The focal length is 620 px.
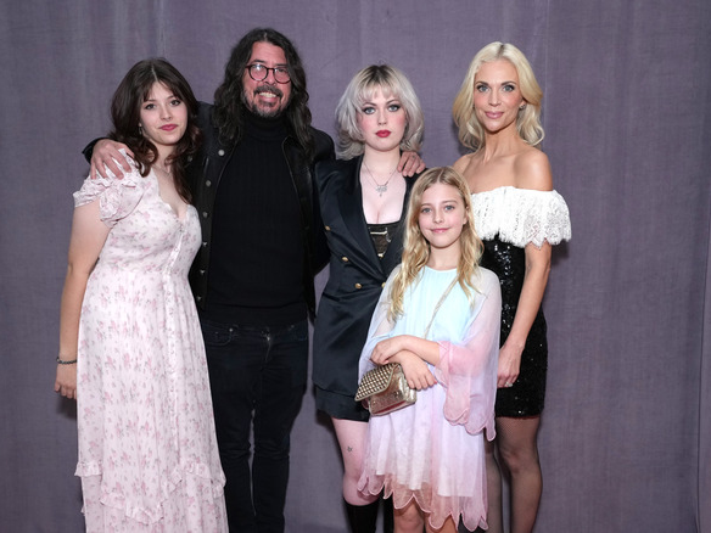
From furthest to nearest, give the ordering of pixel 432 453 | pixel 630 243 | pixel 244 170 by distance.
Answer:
pixel 630 243, pixel 244 170, pixel 432 453

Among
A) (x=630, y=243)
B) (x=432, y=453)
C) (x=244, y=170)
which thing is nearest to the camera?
(x=432, y=453)

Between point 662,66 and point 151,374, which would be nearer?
point 151,374

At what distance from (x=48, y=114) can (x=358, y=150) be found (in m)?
1.60

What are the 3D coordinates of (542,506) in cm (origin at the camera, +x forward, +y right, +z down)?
(289, 86, 111)

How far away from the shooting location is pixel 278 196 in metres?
2.32

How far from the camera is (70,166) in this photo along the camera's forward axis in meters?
2.95

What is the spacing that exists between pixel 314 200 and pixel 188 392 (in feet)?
2.76

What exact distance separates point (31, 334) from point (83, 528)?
100cm

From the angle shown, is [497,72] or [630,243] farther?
[630,243]

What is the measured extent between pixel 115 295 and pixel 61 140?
1.32 metres

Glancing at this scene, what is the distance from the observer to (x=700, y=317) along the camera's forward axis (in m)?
2.78

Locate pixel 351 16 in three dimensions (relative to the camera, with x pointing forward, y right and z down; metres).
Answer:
(2.76, -0.02, -1.11)

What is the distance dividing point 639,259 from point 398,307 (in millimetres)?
1376

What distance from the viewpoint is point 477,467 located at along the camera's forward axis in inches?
75.4

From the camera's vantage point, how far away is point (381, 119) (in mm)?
2166

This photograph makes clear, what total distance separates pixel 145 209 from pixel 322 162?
706 millimetres

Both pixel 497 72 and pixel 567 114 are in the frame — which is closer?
pixel 497 72

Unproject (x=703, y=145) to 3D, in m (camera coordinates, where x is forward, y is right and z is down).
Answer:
(2.70, 1.49, -0.52)

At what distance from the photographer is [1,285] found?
9.97ft

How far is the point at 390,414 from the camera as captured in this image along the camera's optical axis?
77.6 inches

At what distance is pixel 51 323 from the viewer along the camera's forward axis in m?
3.03

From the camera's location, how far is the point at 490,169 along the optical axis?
2174 mm
